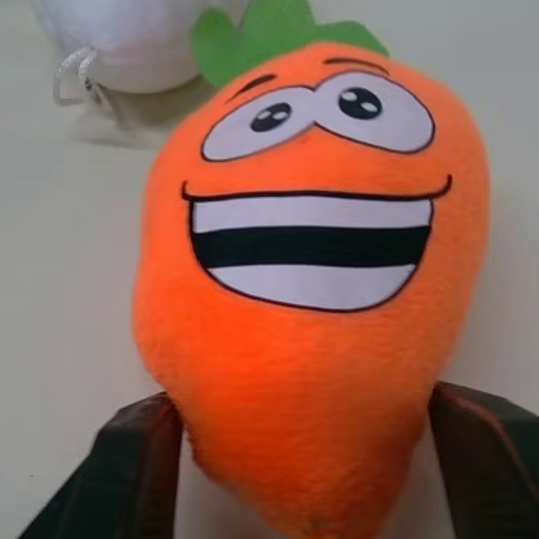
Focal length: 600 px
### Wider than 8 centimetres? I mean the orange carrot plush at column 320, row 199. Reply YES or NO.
NO

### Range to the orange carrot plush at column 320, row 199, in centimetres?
9.5 centimetres

